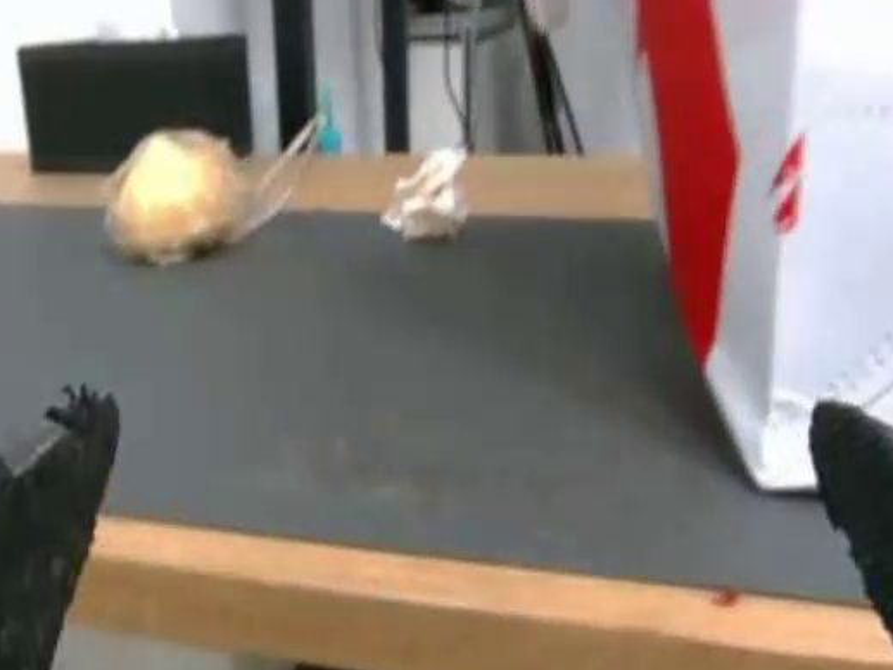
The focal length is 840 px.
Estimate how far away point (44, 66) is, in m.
0.859
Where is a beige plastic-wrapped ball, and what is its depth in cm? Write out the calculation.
Position in the image: (177, 201)
Endpoints: (107, 196), (247, 196)
Span in pixels = 247 - 107 = 140 px
Actual span ≈ 9.0 cm
Depth = focal length × actual span / span in pixels = 840 × 9.0 / 140 = 54.0 cm
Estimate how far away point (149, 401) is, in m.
0.372
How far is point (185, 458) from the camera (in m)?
0.327
